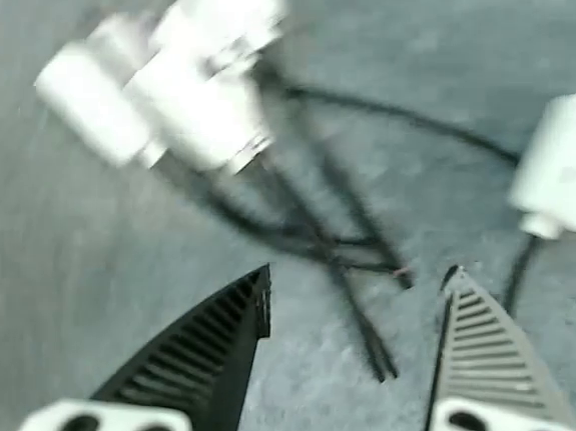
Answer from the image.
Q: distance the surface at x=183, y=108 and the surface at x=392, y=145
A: 0.089 m
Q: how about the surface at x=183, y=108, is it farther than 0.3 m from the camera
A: Nope
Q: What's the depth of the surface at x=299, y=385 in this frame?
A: 0.237 m
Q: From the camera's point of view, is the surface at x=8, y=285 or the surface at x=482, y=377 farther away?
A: The surface at x=8, y=285
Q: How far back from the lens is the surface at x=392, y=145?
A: 0.198 m
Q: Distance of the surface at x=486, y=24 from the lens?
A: 0.180 m
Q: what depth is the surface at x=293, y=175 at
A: 0.207 m
